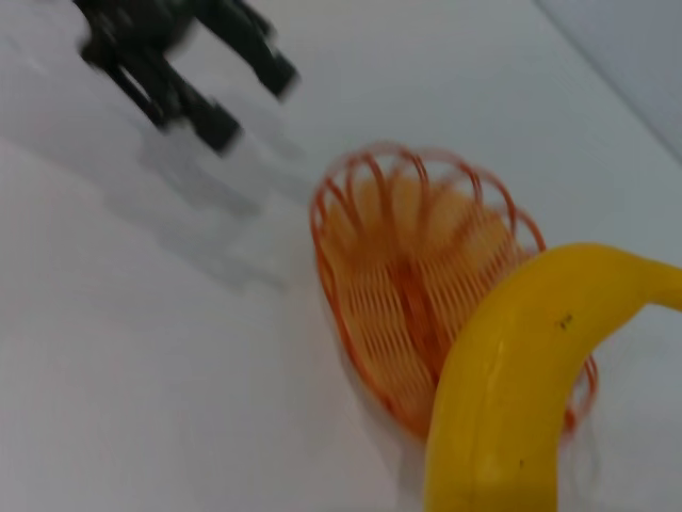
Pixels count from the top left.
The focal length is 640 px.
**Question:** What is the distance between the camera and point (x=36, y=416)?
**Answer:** About 27.4 cm.

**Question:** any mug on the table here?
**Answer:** No, no mug in view.

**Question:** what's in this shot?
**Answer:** A yellow banana up close in front of an orange woven basket on a white surface, with a blurry black gripper-like object at the upper left.

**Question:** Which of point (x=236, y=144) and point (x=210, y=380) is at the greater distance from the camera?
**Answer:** Point (x=236, y=144).

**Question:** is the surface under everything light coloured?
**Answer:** Yes, it's whitish.

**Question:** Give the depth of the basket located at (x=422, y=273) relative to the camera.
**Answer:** About 35.6 cm.

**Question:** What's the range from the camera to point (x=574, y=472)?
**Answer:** About 30.7 cm.

